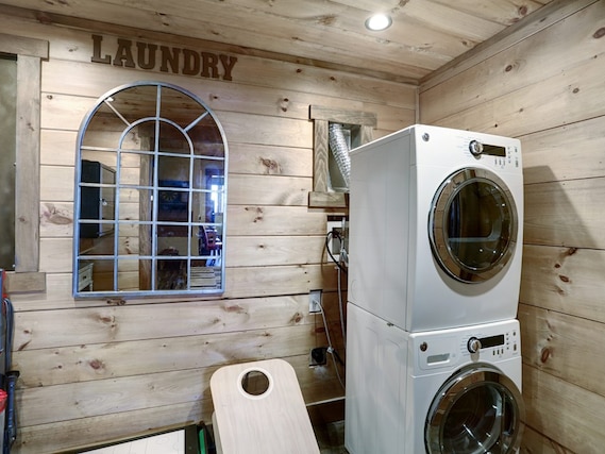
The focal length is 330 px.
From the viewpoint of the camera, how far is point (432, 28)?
167 centimetres

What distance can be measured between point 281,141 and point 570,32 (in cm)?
144

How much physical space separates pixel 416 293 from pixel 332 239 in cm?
87

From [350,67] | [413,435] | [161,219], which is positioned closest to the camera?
[413,435]

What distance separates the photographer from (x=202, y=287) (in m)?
1.86

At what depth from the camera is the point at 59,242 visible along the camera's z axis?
1.65 metres

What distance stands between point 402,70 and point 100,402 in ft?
8.53

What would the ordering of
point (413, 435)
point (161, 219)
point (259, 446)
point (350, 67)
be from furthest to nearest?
point (350, 67)
point (161, 219)
point (259, 446)
point (413, 435)

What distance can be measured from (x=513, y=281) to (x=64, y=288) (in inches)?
83.3

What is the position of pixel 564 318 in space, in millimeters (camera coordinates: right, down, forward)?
(1138, 398, 1438)

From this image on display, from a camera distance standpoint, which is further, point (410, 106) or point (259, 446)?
point (410, 106)

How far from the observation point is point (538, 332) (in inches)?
60.9

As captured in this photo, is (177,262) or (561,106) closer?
(561,106)

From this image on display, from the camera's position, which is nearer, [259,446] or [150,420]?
[259,446]

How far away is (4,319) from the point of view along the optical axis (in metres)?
1.53

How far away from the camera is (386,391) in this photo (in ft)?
4.78

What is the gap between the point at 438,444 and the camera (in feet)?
4.29

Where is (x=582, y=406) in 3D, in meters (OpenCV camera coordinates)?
(1.15, 0.74, 1.36)

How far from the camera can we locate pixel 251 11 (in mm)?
1565

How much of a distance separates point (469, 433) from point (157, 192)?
1894 millimetres

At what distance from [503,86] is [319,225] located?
4.09 ft

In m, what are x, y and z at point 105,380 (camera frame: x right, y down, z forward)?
(-1.01, 0.79, 1.73)

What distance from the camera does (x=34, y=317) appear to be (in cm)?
163
